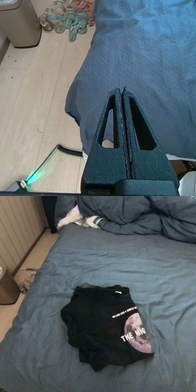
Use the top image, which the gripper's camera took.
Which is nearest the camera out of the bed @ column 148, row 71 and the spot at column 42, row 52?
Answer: The bed @ column 148, row 71
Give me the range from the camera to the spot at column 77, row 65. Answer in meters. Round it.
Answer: ~1.19 meters
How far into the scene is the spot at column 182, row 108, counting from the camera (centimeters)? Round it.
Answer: ~33 centimeters
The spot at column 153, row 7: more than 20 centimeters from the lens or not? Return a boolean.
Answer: True
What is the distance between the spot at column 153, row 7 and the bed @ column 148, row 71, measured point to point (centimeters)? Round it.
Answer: ~16 centimeters
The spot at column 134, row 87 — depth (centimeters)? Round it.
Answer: ~34 centimeters
